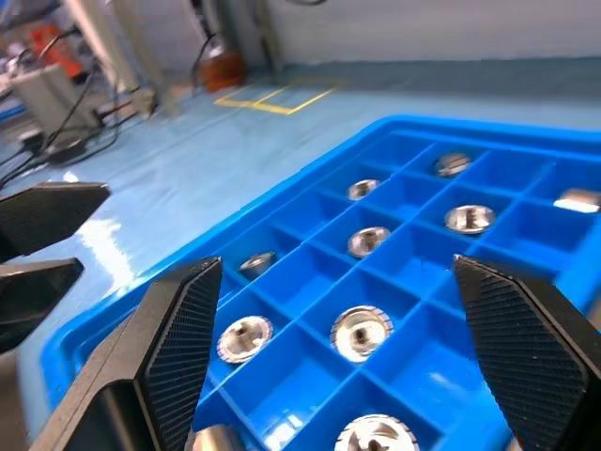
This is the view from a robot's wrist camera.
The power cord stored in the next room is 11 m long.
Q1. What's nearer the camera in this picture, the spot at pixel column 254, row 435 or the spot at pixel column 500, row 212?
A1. The spot at pixel column 254, row 435.

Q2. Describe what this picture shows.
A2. An open gripper with dark ridged fingers is over a blue tray divided into compartments, several of which contain shiny round metal parts.

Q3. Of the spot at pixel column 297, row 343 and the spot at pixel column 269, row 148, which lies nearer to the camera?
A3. The spot at pixel column 297, row 343.

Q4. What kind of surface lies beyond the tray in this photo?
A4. A smooth, shiny blue-grey surface with some yellow line markings lies beyond it.

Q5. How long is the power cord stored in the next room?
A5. 11 m

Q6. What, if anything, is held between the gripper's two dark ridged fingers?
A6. Nothing is held between the fingers, which are open.

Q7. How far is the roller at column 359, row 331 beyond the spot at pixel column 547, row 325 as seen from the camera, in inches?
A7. ~5.5in.

